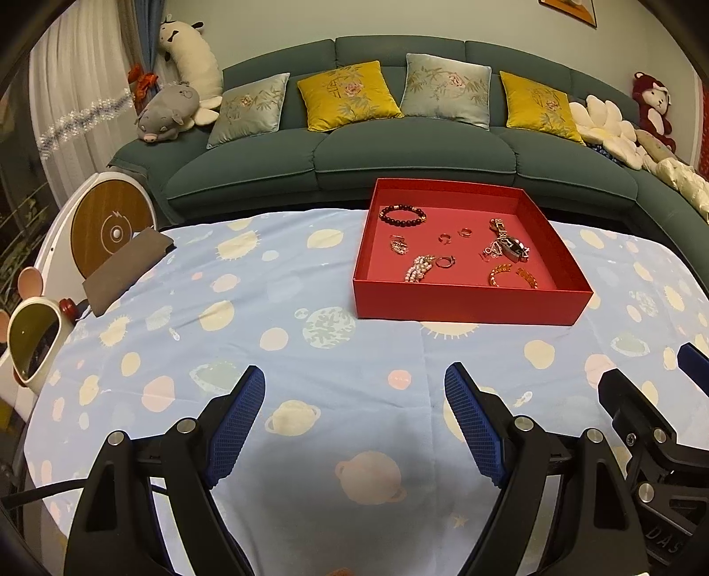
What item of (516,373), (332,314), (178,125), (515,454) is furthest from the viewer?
(178,125)

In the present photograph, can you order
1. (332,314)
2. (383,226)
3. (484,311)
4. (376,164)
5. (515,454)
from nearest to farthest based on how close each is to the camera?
(515,454), (484,311), (332,314), (383,226), (376,164)

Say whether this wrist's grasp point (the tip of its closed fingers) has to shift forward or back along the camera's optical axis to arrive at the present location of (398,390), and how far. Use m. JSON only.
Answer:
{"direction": "forward", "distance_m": 0.082}

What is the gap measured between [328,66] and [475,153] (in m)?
0.991

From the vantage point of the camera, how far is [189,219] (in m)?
1.097

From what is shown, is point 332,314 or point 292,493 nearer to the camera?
point 292,493

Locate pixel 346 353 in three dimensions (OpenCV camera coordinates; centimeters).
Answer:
(-0.9, 5.0, 24.3)

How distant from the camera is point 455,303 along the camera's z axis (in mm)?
234

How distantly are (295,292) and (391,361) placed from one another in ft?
0.453

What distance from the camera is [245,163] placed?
2.897 feet

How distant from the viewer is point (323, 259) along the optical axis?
0.342 meters

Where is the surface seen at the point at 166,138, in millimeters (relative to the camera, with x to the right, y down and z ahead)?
(-883, -740, 887)

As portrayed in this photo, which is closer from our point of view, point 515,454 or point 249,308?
point 515,454

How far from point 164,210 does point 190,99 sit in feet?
1.968

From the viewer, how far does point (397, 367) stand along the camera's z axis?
0.750 feet

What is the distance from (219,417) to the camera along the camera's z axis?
74 millimetres

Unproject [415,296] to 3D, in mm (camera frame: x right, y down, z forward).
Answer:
(52, -1, 236)

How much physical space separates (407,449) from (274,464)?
100mm

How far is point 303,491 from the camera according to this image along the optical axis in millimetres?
159

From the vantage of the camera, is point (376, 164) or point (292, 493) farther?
point (376, 164)

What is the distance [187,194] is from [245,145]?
1.059 ft

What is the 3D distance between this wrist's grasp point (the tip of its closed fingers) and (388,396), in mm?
95

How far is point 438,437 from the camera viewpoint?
0.592ft

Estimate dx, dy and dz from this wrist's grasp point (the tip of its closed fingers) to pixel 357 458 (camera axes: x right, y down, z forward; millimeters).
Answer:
(1, 82, 45)

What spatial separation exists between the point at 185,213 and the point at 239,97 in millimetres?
665

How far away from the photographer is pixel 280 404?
0.211 m

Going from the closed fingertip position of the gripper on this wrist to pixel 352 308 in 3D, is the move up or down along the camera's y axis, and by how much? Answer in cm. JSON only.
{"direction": "up", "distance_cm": 2.4}
